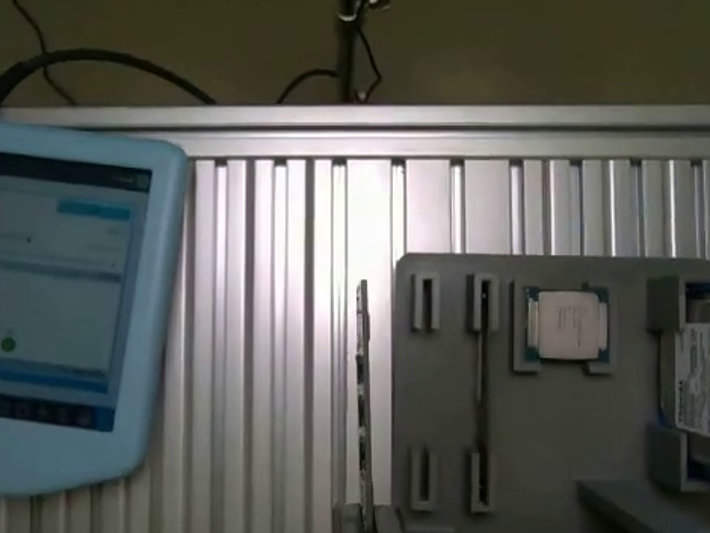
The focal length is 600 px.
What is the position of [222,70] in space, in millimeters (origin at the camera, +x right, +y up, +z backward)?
(-282, 416, -1269)

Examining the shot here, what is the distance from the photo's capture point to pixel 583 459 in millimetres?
382

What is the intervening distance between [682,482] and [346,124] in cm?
30.0

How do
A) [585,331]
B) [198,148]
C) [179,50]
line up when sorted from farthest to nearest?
[179,50], [198,148], [585,331]

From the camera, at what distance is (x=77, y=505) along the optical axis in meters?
0.373

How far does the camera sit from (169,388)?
1.259 feet

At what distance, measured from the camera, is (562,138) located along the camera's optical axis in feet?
1.365

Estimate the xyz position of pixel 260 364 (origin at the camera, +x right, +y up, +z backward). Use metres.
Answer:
(-0.063, -0.065, -0.389)

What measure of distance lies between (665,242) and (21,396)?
0.425 m

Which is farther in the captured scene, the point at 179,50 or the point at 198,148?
the point at 179,50

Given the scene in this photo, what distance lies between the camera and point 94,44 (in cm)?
126.9

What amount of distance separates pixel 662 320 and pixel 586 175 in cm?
10.7

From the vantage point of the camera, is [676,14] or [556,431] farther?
[676,14]

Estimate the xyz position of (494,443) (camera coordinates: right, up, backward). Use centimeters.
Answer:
(8.9, -11.4, -38.1)

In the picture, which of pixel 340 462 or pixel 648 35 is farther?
pixel 648 35

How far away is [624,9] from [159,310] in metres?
1.306

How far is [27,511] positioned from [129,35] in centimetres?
115.1

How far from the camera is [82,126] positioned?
395mm

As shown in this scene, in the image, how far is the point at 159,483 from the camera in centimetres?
38.0

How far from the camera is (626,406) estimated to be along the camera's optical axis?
386 mm

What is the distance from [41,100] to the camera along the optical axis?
4.119ft

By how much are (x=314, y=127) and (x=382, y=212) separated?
0.244 feet

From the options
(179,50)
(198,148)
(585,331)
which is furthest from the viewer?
(179,50)
